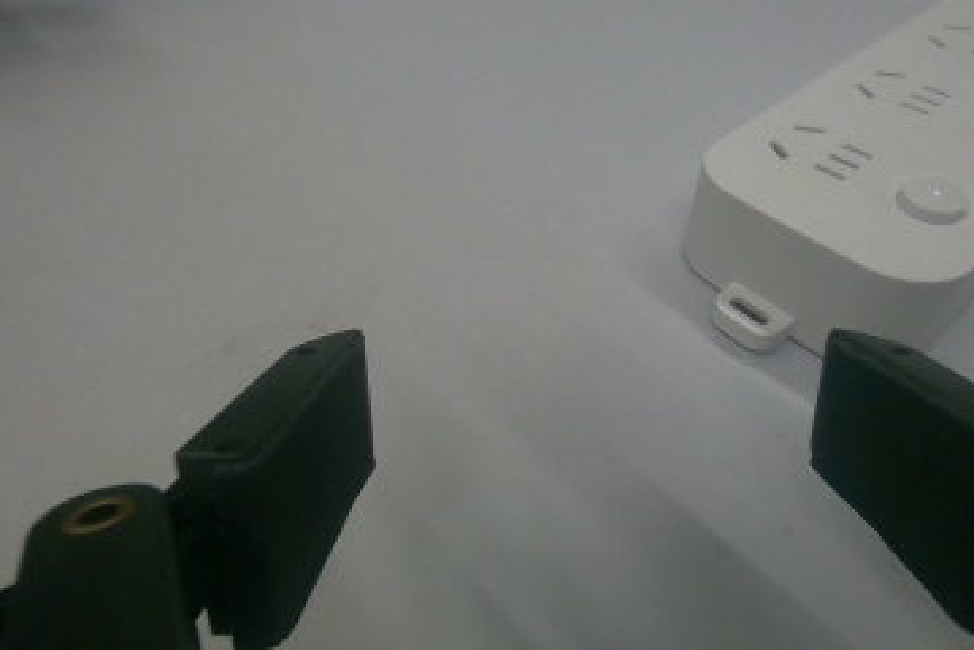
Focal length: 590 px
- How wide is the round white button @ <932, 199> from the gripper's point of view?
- About 0.6 inches across.
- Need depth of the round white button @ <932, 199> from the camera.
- I'd say 5.3 inches.
